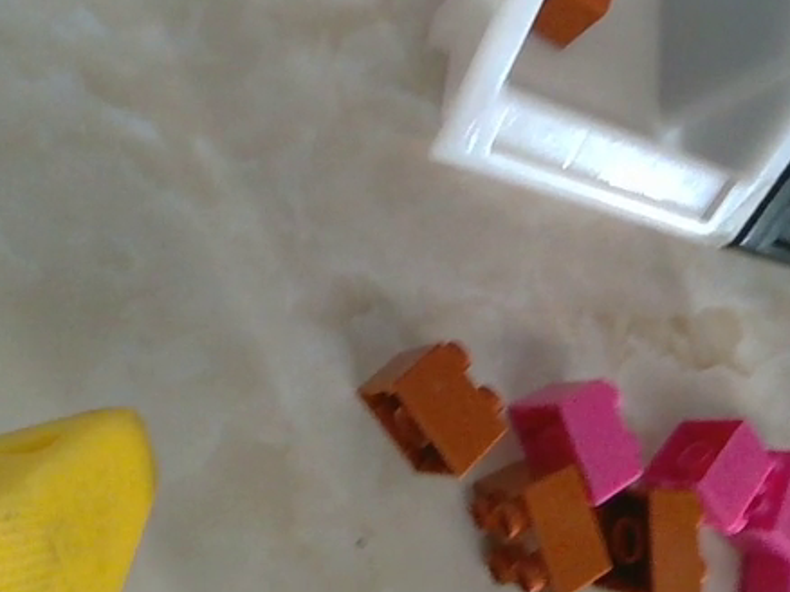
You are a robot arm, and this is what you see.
Operator: In a coordinate system for this image where y increases upward, would the orange-brown lego at <442, 419> get a lower y value than the orange-brown brick at <545, 547>?
Robot: No
Operator: With pixel columns counted from the left edge, is the orange-brown brick at <545, 547>'s column minus the centre column positive or negative?
Robot: Positive
